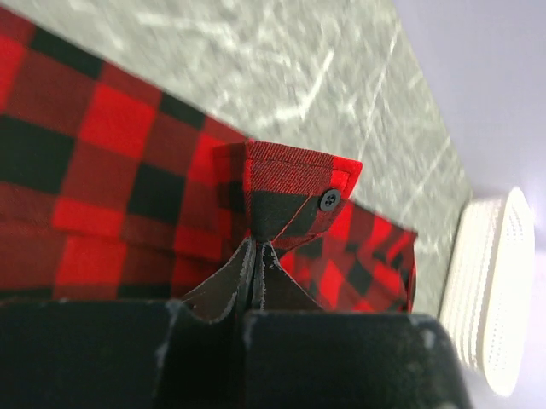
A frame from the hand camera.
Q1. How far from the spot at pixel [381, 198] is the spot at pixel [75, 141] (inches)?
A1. 14.8 in.

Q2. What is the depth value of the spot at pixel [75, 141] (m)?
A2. 0.208 m.

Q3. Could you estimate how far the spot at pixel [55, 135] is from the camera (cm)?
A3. 20.0 cm.

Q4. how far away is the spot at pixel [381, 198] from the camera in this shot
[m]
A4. 0.463 m.

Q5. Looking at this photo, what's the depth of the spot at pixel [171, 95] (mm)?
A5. 246 mm.

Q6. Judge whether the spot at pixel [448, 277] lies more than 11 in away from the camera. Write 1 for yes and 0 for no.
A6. 1

